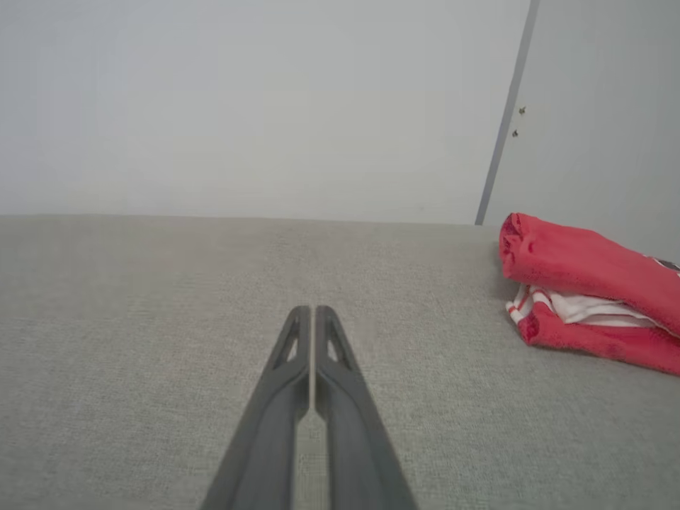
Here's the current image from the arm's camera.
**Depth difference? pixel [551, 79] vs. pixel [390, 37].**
Roughly 4.6 in

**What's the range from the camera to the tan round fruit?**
Not in view

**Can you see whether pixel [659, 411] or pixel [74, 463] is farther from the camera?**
Pixel [659, 411]

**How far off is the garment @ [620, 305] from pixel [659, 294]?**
Roughly 1.4 in

